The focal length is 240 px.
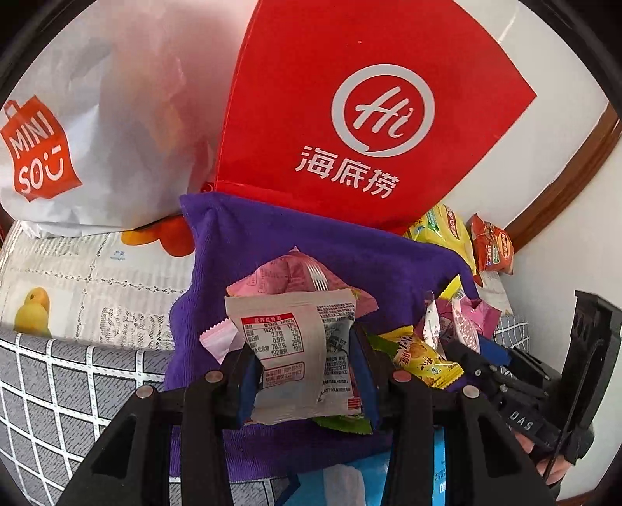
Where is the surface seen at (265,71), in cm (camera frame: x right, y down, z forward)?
(-2.7, -12.9, 11.4)

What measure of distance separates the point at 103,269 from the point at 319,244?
215 mm

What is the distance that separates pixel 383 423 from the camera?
0.207 ft

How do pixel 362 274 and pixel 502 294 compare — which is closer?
pixel 362 274

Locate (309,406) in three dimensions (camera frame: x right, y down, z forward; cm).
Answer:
(0.2, 7.0, 11.0)

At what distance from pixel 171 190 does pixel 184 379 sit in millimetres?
158

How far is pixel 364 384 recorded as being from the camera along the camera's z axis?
84 millimetres

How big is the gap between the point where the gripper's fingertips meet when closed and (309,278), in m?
0.042

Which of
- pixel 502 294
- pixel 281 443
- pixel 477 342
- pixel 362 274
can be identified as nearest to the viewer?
pixel 281 443

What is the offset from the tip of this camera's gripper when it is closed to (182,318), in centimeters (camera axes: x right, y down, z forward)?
(-8.1, -0.4, 0.8)

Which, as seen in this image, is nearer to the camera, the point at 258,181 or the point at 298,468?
the point at 298,468

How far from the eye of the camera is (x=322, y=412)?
0.364 feet

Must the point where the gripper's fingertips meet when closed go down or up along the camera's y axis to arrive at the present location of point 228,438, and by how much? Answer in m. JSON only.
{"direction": "down", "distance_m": 0.067}

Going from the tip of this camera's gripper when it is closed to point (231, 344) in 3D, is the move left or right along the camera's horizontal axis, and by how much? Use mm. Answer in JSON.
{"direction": "left", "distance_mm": 45}

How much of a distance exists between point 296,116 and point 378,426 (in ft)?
0.610

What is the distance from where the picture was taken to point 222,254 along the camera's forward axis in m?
0.186

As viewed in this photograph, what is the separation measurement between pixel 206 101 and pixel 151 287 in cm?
17.6

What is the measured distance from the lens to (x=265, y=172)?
191 millimetres

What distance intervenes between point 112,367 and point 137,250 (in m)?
0.108

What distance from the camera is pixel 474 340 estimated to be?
0.602 feet

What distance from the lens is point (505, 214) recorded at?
437mm

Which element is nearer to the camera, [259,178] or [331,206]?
[259,178]

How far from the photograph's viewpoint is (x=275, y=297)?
0.376 feet

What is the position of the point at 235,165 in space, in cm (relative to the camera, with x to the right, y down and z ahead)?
(-6.0, -8.8, 18.1)

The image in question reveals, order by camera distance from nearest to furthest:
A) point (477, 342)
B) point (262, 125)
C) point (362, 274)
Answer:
point (262, 125), point (477, 342), point (362, 274)

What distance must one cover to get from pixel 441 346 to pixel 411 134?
0.183 m

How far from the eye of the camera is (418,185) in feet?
0.684
